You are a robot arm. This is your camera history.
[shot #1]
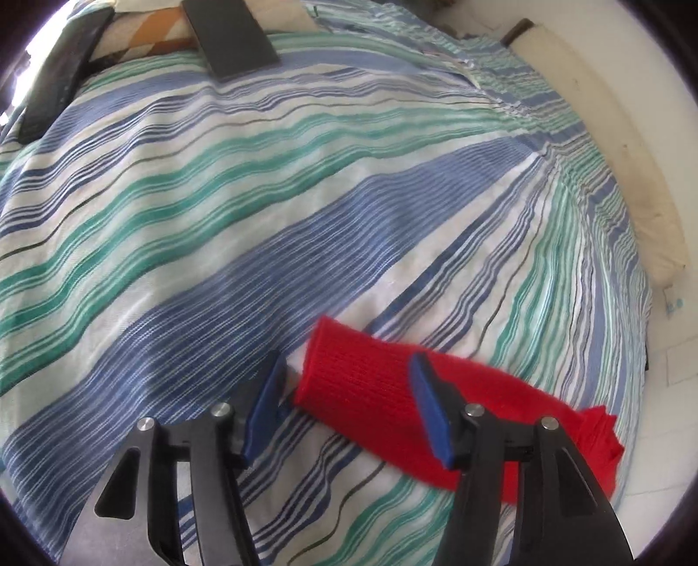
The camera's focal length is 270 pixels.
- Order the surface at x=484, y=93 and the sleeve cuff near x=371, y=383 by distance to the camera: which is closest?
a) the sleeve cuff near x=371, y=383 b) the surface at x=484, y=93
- a) the sleeve cuff near x=371, y=383
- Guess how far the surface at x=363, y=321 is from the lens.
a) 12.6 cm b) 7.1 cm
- a) 12.6 cm
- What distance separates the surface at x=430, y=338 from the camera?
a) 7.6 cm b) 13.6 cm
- b) 13.6 cm
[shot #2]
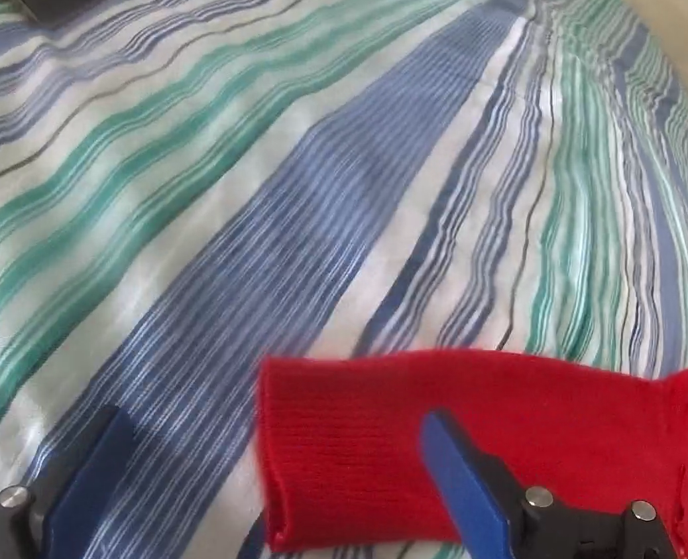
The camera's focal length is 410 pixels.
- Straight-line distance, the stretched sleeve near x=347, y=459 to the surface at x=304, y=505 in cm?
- 2.1 cm
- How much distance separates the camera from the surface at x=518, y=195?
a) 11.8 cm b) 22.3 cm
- b) 22.3 cm
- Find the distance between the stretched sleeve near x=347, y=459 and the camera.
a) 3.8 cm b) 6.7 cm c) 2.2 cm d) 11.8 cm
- d) 11.8 cm
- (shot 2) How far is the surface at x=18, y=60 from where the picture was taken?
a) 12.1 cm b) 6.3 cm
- a) 12.1 cm
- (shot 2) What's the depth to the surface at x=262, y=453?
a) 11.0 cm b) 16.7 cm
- a) 11.0 cm
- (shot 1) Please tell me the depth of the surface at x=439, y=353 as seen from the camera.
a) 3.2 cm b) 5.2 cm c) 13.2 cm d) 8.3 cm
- c) 13.2 cm
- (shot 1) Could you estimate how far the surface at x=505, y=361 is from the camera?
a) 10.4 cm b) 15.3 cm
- b) 15.3 cm
